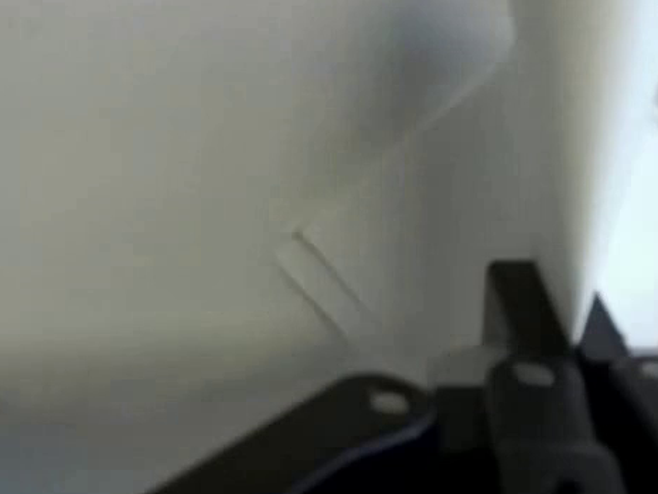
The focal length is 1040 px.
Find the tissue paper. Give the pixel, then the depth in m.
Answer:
[612, 7], 0.136 m

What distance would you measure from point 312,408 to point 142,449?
0.351 feet

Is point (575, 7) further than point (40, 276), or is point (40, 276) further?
point (40, 276)

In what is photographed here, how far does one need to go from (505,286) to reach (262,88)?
2.27 inches

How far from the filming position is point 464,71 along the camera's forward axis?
0.183 metres

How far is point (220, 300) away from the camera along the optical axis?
202 mm

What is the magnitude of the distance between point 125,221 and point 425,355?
0.065m

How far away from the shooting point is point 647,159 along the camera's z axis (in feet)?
0.619

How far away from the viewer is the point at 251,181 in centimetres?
19.1

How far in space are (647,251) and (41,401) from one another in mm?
122

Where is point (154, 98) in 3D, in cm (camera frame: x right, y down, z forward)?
(-3.1, -2.6, 18.3)

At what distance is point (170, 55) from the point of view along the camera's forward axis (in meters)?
0.180

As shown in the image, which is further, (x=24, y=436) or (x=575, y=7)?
(x=24, y=436)

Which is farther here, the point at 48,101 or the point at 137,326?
the point at 137,326

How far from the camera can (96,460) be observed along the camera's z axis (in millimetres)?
218

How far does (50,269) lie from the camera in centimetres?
19.8

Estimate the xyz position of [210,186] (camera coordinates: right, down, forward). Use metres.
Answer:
(-0.022, -0.011, 0.191)

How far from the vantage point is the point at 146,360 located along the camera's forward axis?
0.208 metres
